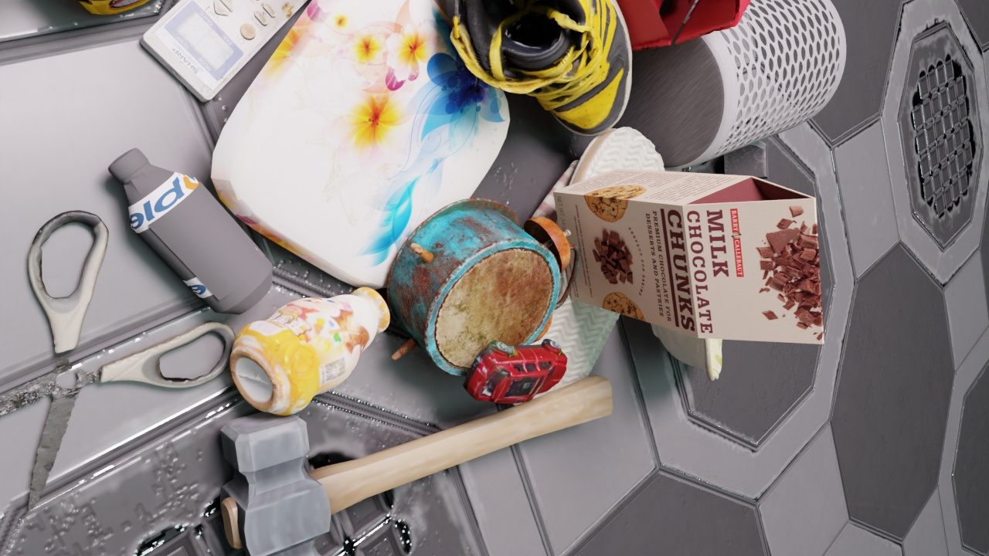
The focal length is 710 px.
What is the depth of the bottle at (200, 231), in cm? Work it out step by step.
Opposite edges: (118, 156), (258, 302)
True span across the line of sight ≈ 12.0 cm
Apparent span = √((258 − 118)² + (302 − 156)²) = 202 px
Distance = focal length × true span ÷ apparent span = 710 × 12.0 ÷ 202 = 42.2 cm
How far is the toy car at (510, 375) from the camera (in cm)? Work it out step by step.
Opposite edges: (467, 374), (566, 370)
True span across the line of sight ≈ 7.3 cm
Apparent span = √((566 − 467)² + (374 − 370)²) = 99 px
Distance = focal length × true span ÷ apparent span = 710 × 7.3 ÷ 99 = 52.4 cm
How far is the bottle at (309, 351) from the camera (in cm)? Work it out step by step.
Opposite edges: (239, 391), (381, 295)
True span across the line of sight ≈ 11.3 cm
Apparent span = √((381 − 239)² + (391 − 295)²) = 171 px
Distance = focal length × true span ÷ apparent span = 710 × 11.3 ÷ 171 = 46.9 cm
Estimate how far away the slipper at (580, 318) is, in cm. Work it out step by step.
Opposite edges: (635, 129), (554, 389)
True span across the line of sight ≈ 24.0 cm
Apparent span = √((635 − 554)² + (389 − 129)²) = 272 px
Distance = focal length × true span ÷ apparent span = 710 × 24.0 ÷ 272 = 62.6 cm
